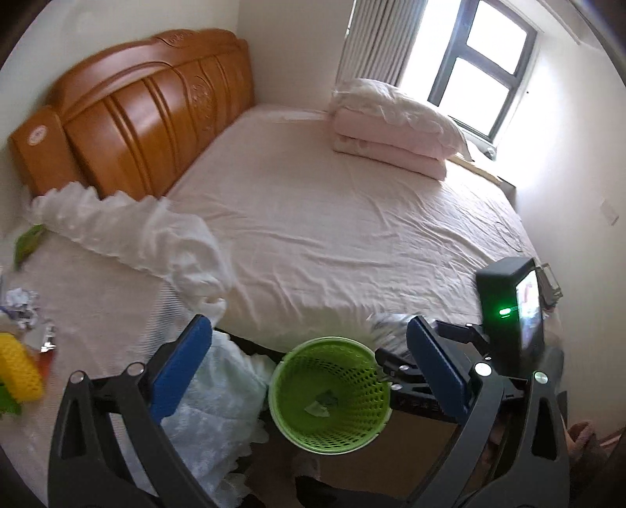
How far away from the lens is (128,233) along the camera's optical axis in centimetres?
22.7

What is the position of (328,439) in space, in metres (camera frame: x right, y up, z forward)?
(0.048, -0.447, 0.460)

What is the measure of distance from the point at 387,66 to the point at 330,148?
1188 millimetres

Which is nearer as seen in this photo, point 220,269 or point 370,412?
point 220,269

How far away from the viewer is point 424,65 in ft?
4.83

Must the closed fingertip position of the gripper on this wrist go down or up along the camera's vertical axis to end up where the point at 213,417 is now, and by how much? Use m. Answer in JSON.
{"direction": "down", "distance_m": 0.249}

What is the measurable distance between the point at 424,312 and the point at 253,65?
1.69m

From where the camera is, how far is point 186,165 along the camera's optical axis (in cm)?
82.8

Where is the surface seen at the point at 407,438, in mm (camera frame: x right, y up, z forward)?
(433, -809, 772)

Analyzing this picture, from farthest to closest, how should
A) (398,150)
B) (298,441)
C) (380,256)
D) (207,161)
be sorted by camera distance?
(398,150)
(207,161)
(380,256)
(298,441)

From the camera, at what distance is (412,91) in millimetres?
1710

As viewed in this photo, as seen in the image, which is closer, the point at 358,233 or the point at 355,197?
the point at 358,233

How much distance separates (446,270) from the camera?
73.4 cm

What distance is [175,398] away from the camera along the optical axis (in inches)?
3.04

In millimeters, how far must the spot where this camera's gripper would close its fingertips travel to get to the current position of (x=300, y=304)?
458

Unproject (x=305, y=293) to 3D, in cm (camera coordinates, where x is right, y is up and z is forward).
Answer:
(-0.8, -9.6, 59.9)

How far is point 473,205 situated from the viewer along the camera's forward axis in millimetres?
1069

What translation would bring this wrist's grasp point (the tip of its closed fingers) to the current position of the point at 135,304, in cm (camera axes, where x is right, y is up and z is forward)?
(-17.7, -1.6, 6.6)

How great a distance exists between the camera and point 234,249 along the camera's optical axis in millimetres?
646

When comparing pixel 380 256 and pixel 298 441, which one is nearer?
pixel 298 441

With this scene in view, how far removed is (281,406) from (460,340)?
556 mm

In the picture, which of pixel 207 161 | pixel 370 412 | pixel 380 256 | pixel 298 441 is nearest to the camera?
pixel 298 441

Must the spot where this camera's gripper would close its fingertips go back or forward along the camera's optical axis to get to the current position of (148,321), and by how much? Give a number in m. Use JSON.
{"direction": "forward", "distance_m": 0.061}

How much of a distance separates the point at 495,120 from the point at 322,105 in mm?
1972

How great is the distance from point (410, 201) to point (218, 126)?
0.97 metres

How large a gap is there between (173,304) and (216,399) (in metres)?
0.22

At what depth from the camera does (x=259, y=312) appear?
56.6cm
